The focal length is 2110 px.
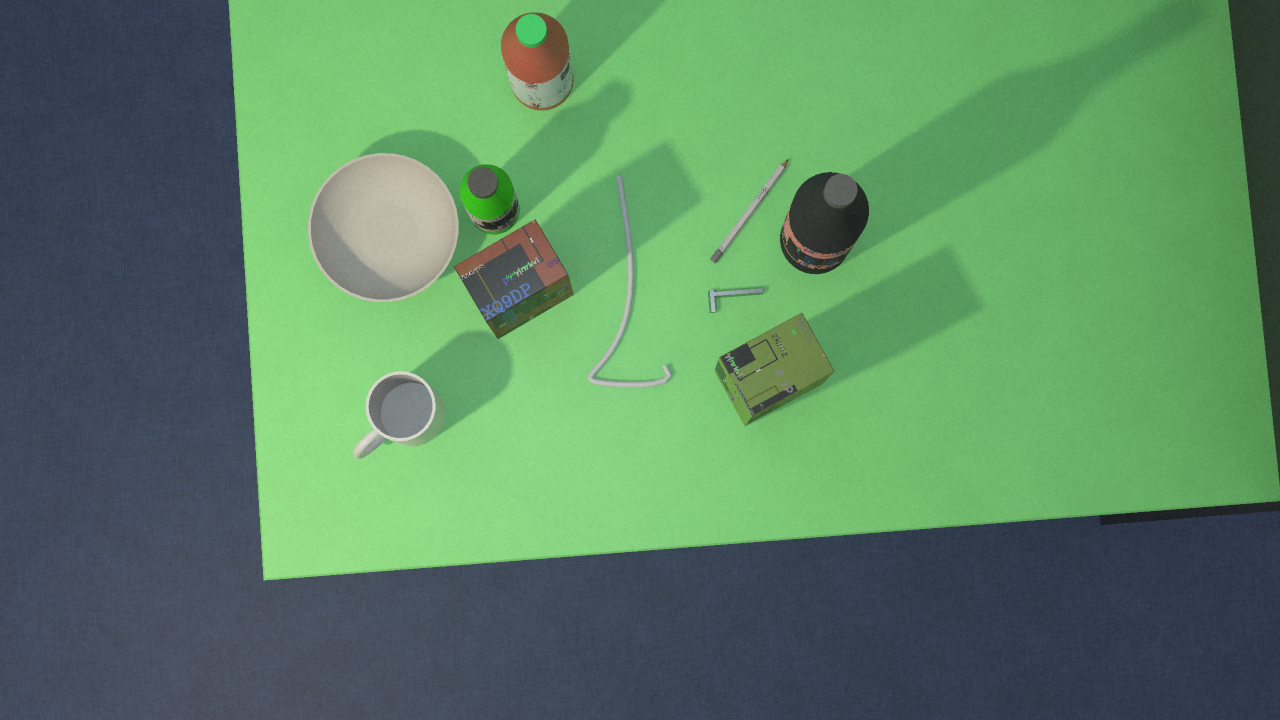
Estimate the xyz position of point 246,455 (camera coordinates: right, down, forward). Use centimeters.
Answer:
(-58.4, 14.2, 313.3)

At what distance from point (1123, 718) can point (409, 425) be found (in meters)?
1.36

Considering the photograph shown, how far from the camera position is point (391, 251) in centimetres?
225.3

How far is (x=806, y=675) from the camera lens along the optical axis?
122.04 inches

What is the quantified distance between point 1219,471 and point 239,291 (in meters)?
1.54

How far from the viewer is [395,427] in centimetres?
223.5

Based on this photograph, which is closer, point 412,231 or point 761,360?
point 761,360

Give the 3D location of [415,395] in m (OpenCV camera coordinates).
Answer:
(-0.238, 0.038, 2.239)

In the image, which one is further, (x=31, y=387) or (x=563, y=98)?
(x=31, y=387)

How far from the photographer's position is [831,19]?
2.28 m

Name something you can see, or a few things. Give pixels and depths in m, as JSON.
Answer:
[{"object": "hex key", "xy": [730, 293], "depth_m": 2.245}, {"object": "pencil", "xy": [748, 212], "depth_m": 2.252}]

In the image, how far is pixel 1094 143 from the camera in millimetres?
2266

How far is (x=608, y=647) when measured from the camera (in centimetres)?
310.5

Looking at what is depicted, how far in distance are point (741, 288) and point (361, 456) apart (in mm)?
439

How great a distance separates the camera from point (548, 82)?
2149mm

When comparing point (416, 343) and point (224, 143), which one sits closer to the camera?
point (416, 343)

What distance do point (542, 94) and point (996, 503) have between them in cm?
64.2

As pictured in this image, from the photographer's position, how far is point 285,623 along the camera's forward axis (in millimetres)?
3110
